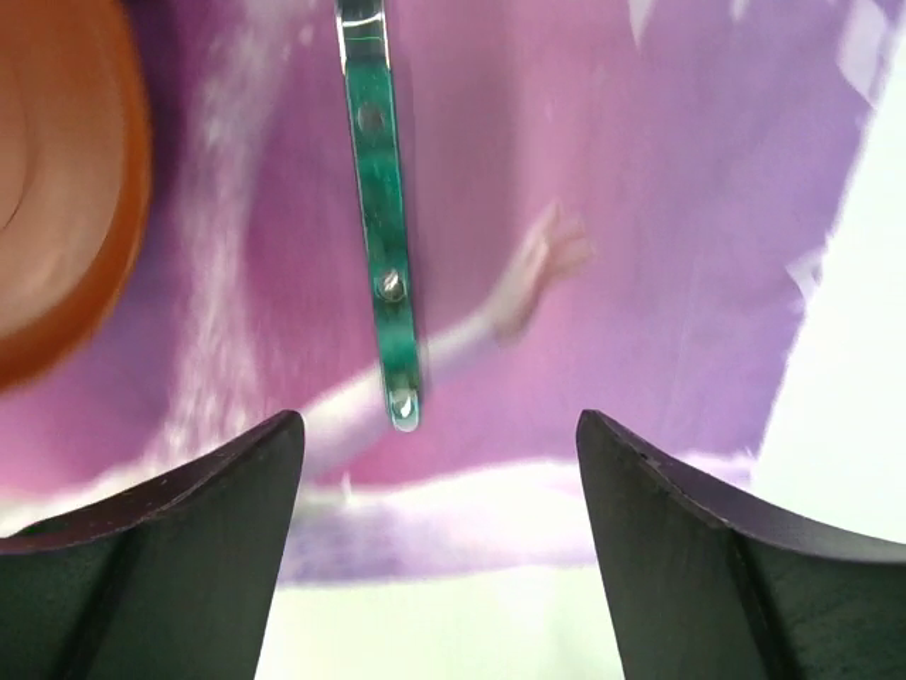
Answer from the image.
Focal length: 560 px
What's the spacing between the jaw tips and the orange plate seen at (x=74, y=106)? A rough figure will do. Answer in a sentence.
Measured at the fingertips, my distance to the orange plate is 0.12 m.
